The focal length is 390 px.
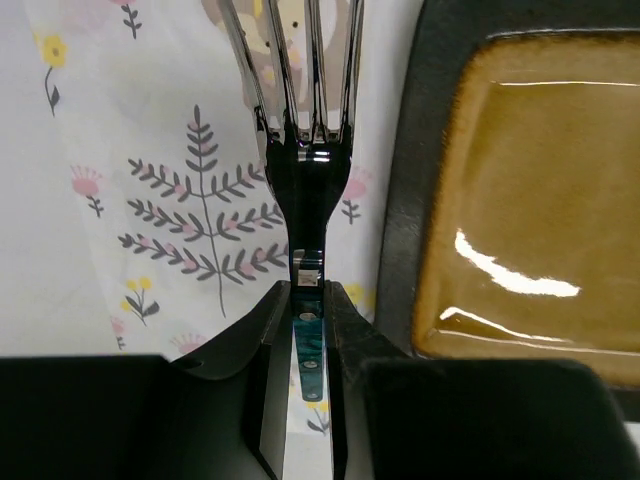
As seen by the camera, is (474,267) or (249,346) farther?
(474,267)

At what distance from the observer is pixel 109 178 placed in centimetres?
20.5

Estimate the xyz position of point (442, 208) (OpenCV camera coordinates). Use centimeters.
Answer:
(5.4, -1.7, 17.6)

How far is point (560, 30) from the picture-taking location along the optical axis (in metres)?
0.134

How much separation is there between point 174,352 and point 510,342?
205 mm

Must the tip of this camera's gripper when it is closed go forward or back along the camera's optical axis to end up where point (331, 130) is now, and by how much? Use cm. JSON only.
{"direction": "back", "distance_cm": 3.5}

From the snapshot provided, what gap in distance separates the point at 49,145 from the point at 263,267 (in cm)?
12.8

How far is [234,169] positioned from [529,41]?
0.441ft

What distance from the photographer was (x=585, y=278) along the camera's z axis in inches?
7.42

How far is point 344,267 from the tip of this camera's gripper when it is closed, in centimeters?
6.2

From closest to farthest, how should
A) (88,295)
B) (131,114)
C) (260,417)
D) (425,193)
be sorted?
1. (260,417)
2. (425,193)
3. (131,114)
4. (88,295)

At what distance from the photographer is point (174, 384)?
40mm

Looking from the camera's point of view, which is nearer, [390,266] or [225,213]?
[390,266]

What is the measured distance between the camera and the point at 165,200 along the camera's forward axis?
20.6 cm

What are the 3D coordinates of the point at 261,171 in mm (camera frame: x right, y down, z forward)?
(-30, -36, 191)

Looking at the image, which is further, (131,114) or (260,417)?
(131,114)

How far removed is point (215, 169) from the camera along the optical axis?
19.4 cm

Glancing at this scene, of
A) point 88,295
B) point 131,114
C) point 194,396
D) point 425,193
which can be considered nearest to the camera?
point 194,396

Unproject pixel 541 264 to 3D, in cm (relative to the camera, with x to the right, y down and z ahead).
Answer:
(10.6, 0.9, 18.8)

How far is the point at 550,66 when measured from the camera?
146mm

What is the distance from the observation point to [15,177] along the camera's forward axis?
0.701 ft

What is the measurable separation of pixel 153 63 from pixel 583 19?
171 millimetres

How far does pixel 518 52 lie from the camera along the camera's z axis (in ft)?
0.467

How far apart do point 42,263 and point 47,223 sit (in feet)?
0.100

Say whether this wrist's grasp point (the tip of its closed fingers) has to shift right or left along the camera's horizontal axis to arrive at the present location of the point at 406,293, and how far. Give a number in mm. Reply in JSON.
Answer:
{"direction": "right", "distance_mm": 46}

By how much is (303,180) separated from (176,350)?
18.6 cm

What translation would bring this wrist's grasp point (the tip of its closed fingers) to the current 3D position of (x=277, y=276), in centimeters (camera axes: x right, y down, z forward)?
(-1.9, 0.1, 6.8)
